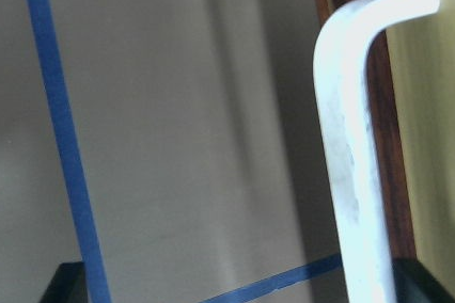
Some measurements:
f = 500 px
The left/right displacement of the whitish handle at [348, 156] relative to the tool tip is 3.1 cm to the right.
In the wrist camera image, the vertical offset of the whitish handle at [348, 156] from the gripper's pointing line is 4.2 cm up.
